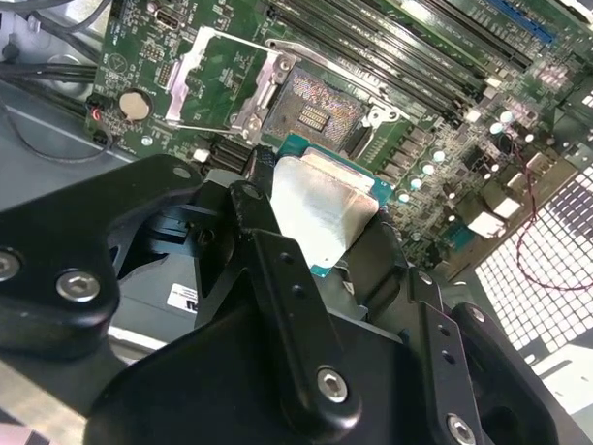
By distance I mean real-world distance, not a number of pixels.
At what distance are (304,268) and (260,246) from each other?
0.01 metres

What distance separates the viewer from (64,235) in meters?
0.07

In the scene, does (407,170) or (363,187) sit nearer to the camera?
(363,187)

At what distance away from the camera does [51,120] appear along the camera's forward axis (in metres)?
0.27

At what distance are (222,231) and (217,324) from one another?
0.04 meters

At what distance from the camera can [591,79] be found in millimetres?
246

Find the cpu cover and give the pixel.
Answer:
(270,83)

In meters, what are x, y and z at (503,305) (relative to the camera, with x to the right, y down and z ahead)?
(0.143, 0.057, 0.265)

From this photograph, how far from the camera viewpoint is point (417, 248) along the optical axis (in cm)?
33.8

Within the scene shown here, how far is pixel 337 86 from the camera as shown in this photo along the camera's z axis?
0.833 feet

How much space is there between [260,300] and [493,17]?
244 mm

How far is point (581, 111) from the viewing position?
0.25 meters

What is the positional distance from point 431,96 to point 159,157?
0.699 feet

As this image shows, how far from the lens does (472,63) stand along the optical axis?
0.24 meters

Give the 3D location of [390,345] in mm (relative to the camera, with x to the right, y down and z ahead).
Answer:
(22, 28, 89)

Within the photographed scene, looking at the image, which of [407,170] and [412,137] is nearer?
[412,137]

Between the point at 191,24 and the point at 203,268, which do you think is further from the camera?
the point at 191,24

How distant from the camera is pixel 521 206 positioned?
0.28 m
